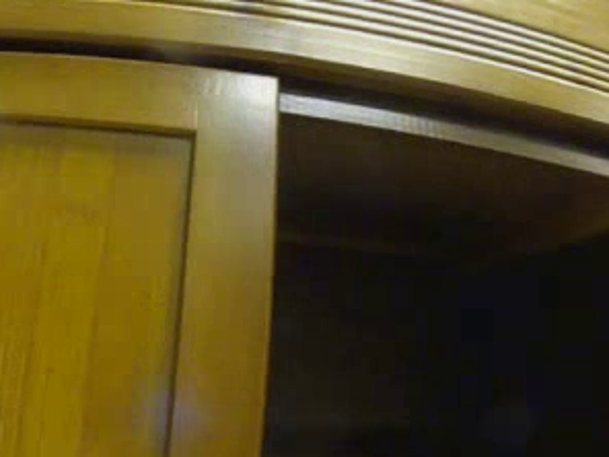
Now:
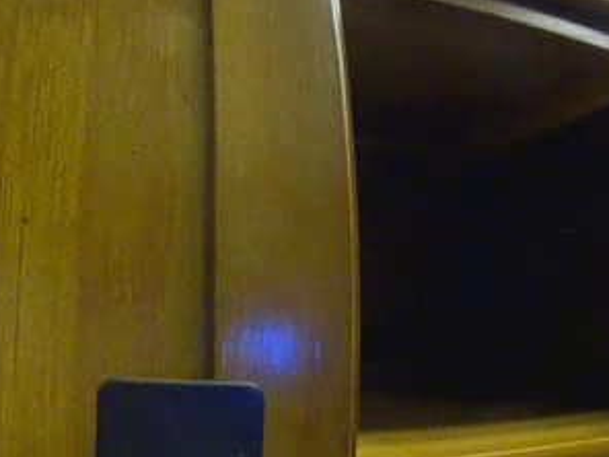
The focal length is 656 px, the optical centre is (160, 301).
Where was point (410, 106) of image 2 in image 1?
[429, 221]
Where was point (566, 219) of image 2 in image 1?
[577, 332]
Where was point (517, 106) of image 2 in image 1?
[531, 223]
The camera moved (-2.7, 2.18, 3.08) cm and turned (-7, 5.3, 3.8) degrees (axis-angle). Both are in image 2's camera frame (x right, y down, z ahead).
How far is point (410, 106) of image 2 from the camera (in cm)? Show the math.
Match in image 1: (429, 221)
Lens distortion: too large to triangulate
Depth by eye ≈ 40.4 cm
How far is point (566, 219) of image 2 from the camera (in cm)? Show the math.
Match in image 1: (577, 332)
Lens distortion: too large to triangulate
Depth by eye ≈ 40.3 cm
